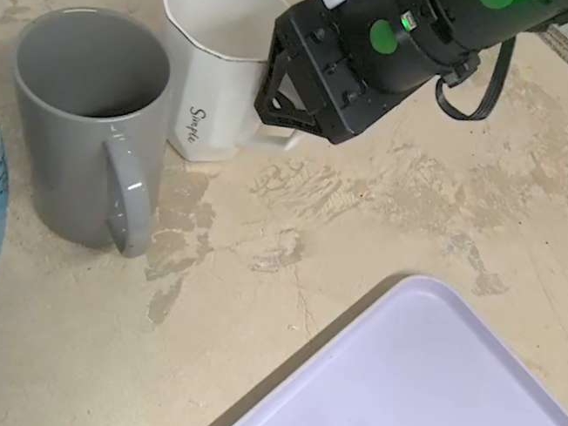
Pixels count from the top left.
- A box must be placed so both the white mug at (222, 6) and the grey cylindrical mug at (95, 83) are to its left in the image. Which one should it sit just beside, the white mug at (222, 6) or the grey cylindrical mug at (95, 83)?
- The white mug.
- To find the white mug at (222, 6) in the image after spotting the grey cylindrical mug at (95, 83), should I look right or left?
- Right.
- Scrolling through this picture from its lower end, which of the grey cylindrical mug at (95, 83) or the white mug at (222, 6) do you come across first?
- The grey cylindrical mug.
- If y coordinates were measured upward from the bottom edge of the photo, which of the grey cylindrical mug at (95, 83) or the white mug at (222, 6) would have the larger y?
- The white mug.
